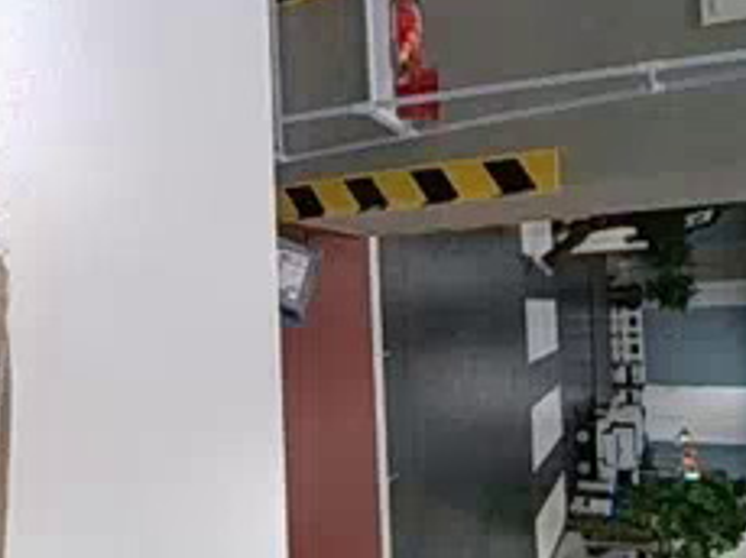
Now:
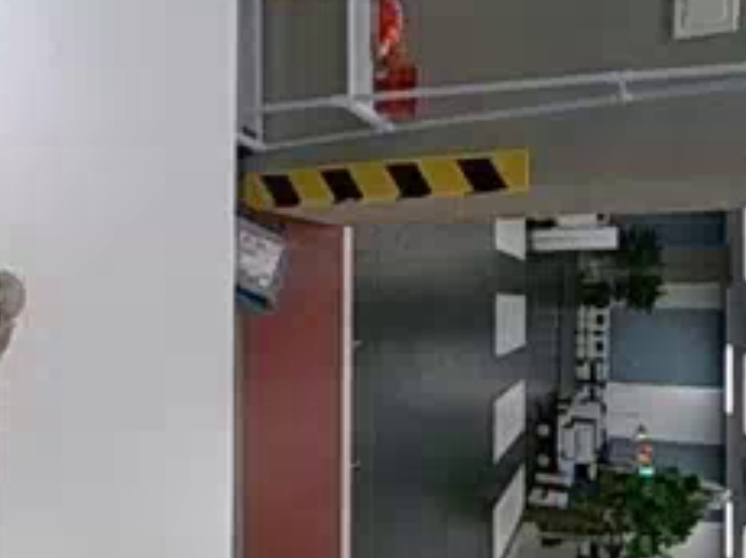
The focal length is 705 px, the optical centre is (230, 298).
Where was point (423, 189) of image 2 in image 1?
[449, 194]
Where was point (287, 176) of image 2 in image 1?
[310, 187]
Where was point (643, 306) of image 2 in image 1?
[677, 306]
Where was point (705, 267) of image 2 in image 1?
[739, 263]
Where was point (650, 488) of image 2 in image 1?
[697, 492]
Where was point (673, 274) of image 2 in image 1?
[704, 271]
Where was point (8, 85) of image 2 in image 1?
[41, 75]
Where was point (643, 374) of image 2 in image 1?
[682, 376]
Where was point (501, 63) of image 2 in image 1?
[523, 62]
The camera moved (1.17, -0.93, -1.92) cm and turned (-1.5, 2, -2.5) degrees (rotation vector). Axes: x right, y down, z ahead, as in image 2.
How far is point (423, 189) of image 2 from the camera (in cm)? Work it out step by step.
Match in image 1: (449, 194)
Lens distortion: small
Without the rotation = (449, 194) rotated by (1.5, -2, 2.5) degrees = (428, 185)
Parallax in x = 428 − 423 = 5 px, too small to triangulate
Depth ≈ 187.1 cm
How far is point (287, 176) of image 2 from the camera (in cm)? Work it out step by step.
Match in image 1: (310, 187)
Lens distortion: small
Without the rotation = (310, 187) rotated by (1.5, -2, 2.5) degrees = (291, 171)
Parallax in y = 171 − 176 = -5 px, too small to triangulate
Depth ≈ 203.0 cm
